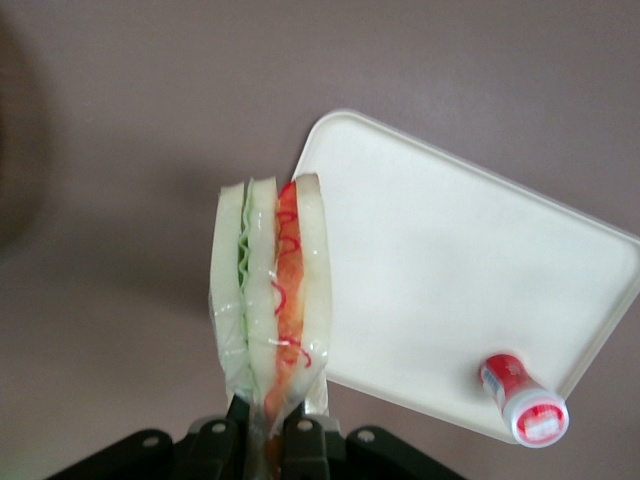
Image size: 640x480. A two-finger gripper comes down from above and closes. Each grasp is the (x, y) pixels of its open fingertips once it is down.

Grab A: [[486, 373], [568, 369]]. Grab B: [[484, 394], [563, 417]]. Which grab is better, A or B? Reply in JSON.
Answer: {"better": "B", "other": "slips"}

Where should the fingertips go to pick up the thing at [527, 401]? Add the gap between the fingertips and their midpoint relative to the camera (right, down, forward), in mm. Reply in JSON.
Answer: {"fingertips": [[493, 426], [560, 383]], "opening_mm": 78, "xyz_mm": [204, 160, 384]}

